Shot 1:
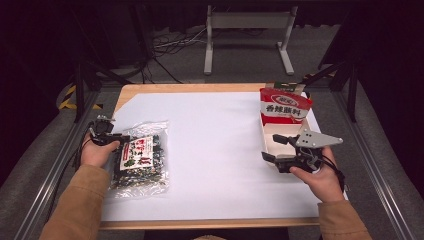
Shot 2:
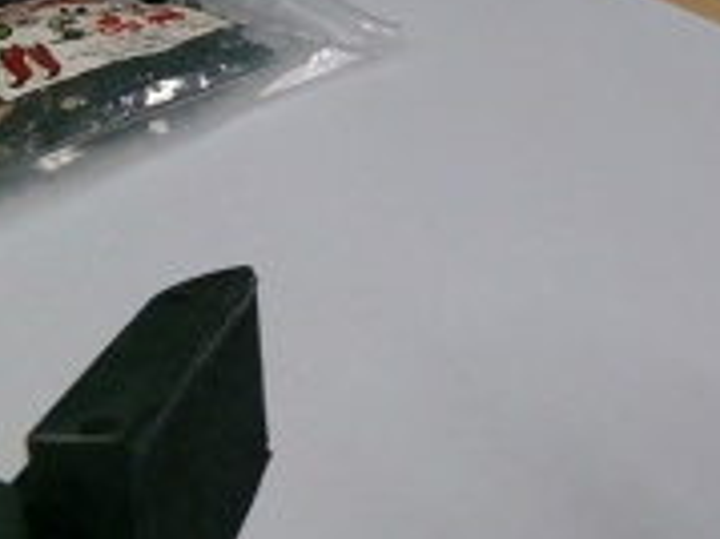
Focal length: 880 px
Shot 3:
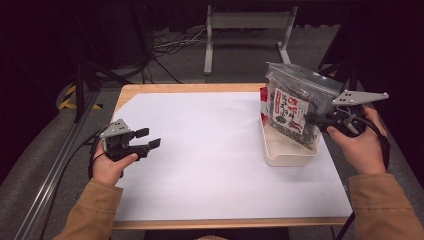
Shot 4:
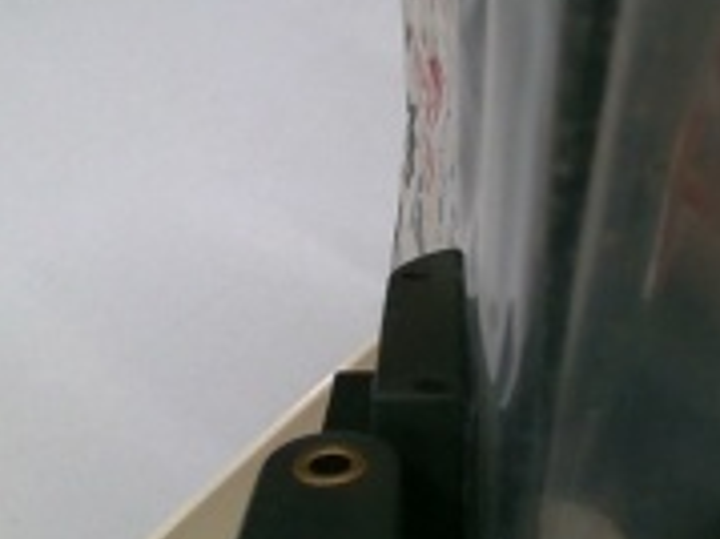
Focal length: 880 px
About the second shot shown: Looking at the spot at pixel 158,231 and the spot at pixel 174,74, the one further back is the spot at pixel 174,74.
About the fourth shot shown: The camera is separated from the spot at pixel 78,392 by thirteen inches.
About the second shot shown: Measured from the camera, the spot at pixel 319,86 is seventeen inches away.
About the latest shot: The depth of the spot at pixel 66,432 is thirteen inches.
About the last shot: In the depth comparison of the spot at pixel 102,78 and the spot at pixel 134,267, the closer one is the spot at pixel 134,267.
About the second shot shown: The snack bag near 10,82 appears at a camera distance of sixteen inches.
